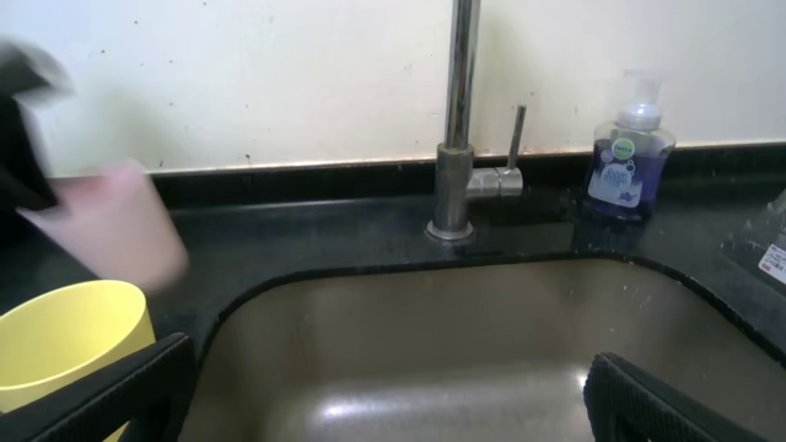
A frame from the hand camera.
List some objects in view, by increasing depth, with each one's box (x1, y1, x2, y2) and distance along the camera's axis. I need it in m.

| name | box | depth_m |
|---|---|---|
| yellow cup | [0, 281, 155, 413] | 0.228 |
| metal faucet | [426, 0, 526, 242] | 0.410 |
| purple soap bottle | [583, 77, 675, 221] | 0.447 |
| metal sink | [181, 259, 786, 442] | 0.456 |

